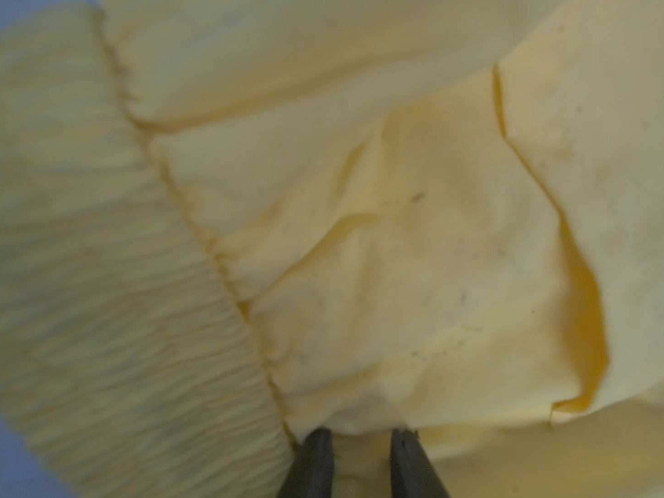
1. What distance separates the point at (107,87) from the camera?
A. 0.13 m B. 0.04 m C. 0.07 m
C.
2. What distance separates the point at (484,402) from the camera?
A. 0.15 m B. 0.10 m
B.
3. What distance separates the point at (414,284) from the camera?
A. 0.96 m B. 0.20 m C. 0.09 m D. 0.44 m
C.
4. What distance separates the point at (386,203) from the camera?
A. 0.06 m B. 0.10 m
B.
5. What distance separates the point at (588,270) from the camera?
A. 0.18 m B. 0.03 m C. 0.10 m D. 0.05 m
C.
6. What distance separates the point at (641,209) from the camera?
A. 0.05 m B. 0.10 m C. 0.19 m
B.
7. Work out how far the point at (567,456) is from the camera's viewpoint.
A. 0.11 m B. 0.44 m C. 0.06 m D. 0.22 m
A.
